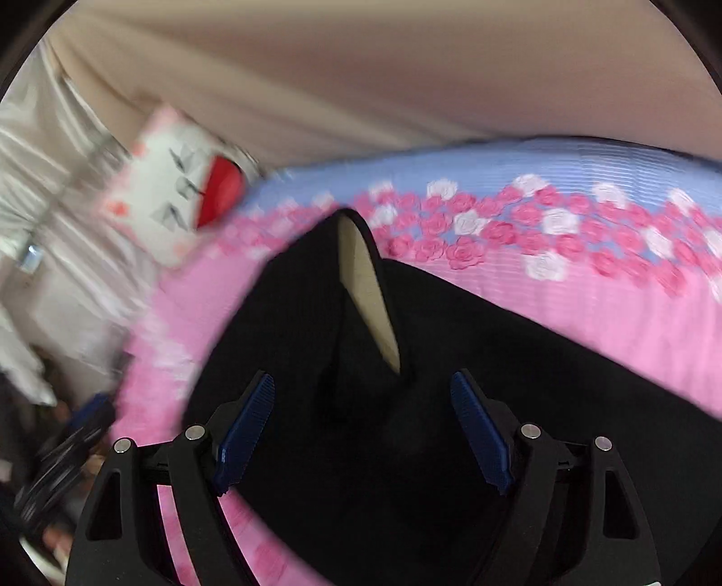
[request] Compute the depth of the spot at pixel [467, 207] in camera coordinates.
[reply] ~24.9 cm
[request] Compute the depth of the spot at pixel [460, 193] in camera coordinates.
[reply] ~26.6 cm
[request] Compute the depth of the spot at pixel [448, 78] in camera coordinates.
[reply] ~18.8 cm
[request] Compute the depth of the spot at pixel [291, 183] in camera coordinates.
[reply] ~50.4 cm
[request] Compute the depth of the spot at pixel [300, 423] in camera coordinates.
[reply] ~18.0 cm
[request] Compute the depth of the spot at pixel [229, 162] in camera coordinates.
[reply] ~49.3 cm
